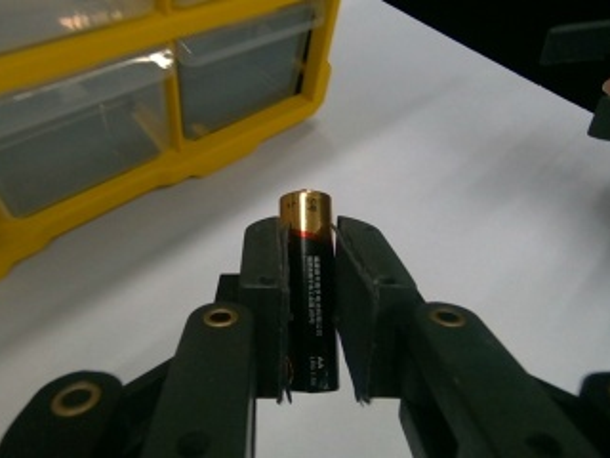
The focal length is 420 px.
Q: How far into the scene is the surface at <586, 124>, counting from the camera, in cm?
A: 42.6 cm
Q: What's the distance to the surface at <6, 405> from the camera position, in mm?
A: 191 mm
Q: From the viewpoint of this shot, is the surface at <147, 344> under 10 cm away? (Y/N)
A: N
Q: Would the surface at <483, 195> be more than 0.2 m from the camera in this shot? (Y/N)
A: Y
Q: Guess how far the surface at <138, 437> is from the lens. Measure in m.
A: 0.059 m
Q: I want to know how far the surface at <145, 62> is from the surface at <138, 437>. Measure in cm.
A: 20.1 cm
